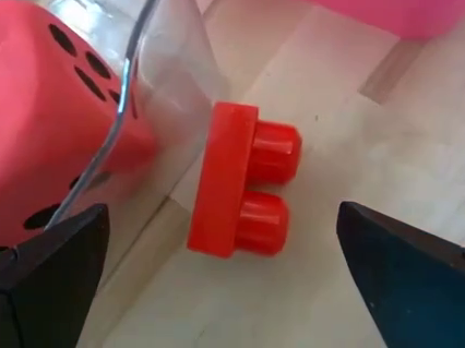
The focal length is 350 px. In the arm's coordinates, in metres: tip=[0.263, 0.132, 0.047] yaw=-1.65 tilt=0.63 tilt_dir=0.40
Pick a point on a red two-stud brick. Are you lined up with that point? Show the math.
Red two-stud brick: at (239, 182)
Where the gripper would land, going straight down: (248, 218)
Offset right in the image ≈ -0.002 m
Offset up in the image ≈ 0.014 m
Image right, in the arm's axes = (cos(yaw), sin(yaw)) = (cos(-1.65), sin(-1.65)) = (-0.079, -0.997)
Image up, in the arm's axes = (-sin(yaw), cos(yaw)) = (0.997, -0.079)
Move = offset right × image right + offset up × image up = -0.002 × (-0.079, -0.997) + 0.014 × (0.997, -0.079) = (0.014, 0.001) m
New position = tip + move = (0.263, 0.132) + (0.014, 0.001) = (0.277, 0.133) m
Length of the move = √(0.014² + 0.001²) = 0.014 m
Lined up (within 0.02 m)? 0.014 < 0.02, so yes
